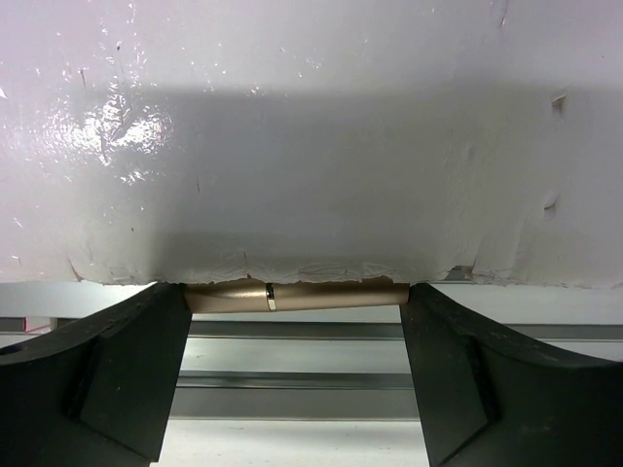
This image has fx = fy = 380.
the point at column 593, row 36 distance from viewpoint: 87 millimeters.
the point at column 31, row 274 depth estimate: 119 millimeters.
range to the point at column 580, row 294: 155 millimeters.
d(the point at column 601, row 216, the point at column 592, row 276): 22 millimeters.
the point at column 118, row 270 distance from lens: 119 millimeters.
